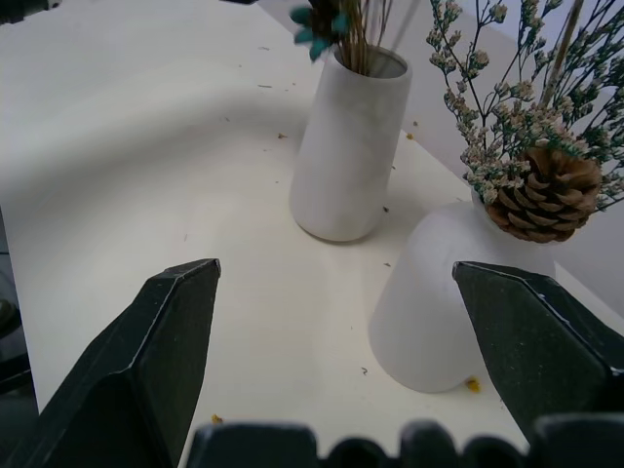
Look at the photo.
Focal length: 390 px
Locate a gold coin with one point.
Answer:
No gold coin in this image
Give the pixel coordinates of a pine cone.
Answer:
column 543, row 193
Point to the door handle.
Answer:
Door handle not found
